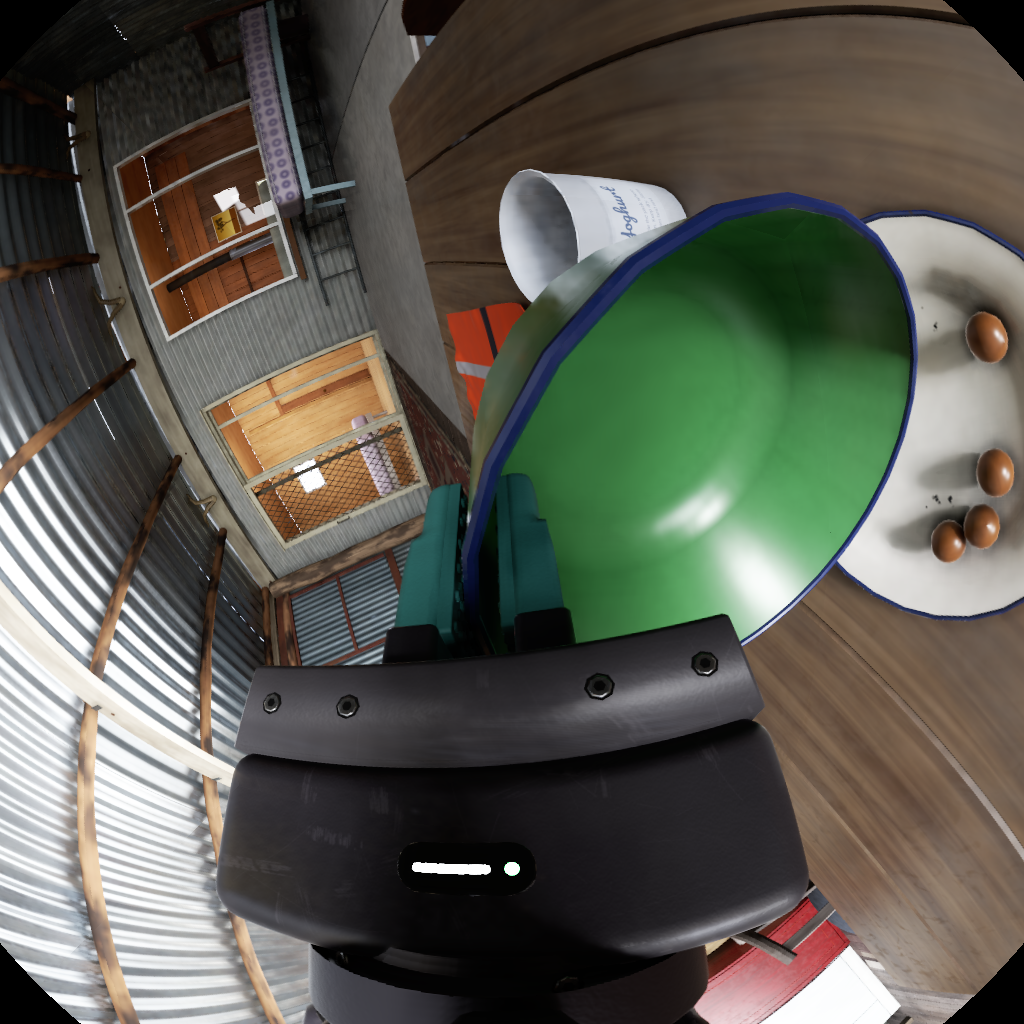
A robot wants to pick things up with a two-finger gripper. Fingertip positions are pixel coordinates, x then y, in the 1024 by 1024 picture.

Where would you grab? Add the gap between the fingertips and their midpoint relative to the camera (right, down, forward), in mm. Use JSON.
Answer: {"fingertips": [[951, 317], [1023, 356]], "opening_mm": 45, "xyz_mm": [229, -85, 79]}

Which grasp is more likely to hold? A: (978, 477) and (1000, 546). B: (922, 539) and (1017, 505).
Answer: B

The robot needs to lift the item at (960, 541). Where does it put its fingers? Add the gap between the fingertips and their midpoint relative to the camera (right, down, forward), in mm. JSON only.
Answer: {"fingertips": [[953, 491], [979, 555]], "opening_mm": 43, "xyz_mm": [259, 7, 122]}

